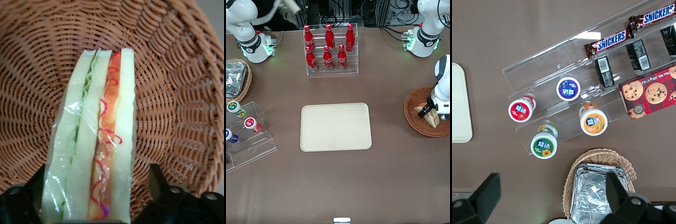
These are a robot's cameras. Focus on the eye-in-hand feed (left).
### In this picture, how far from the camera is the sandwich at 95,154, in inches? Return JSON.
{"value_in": 4.3}

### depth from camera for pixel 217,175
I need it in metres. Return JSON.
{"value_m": 0.160}

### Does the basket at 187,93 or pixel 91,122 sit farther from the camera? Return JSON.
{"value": "basket at 187,93"}

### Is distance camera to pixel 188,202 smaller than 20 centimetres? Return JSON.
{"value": true}

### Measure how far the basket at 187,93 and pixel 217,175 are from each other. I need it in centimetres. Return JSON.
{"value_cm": 8.0}

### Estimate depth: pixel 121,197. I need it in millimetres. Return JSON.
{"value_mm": 105}

